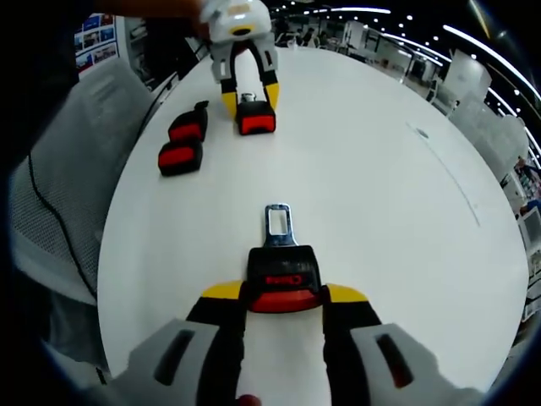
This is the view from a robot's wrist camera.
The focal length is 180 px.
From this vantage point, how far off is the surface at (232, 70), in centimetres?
19.6 cm
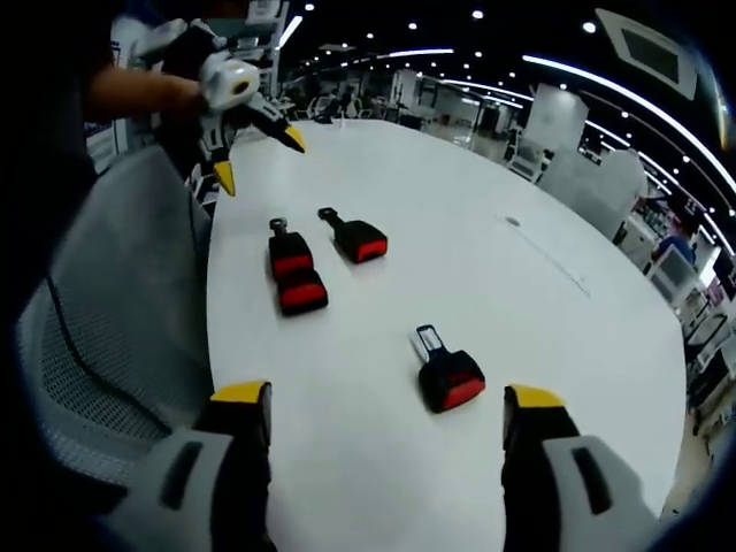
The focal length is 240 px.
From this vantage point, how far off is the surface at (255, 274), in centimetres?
28.4 cm
